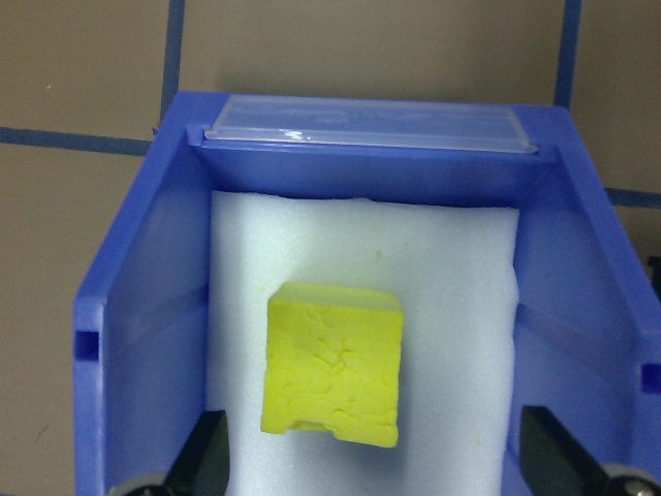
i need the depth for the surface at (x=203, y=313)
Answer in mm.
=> About 269 mm
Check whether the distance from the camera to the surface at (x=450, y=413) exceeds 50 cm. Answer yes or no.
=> No
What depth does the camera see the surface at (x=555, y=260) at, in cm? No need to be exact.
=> About 22 cm
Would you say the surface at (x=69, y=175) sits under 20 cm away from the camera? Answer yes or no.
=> No
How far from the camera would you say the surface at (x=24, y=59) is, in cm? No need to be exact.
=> About 31 cm
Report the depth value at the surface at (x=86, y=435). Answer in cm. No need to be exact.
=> About 17 cm
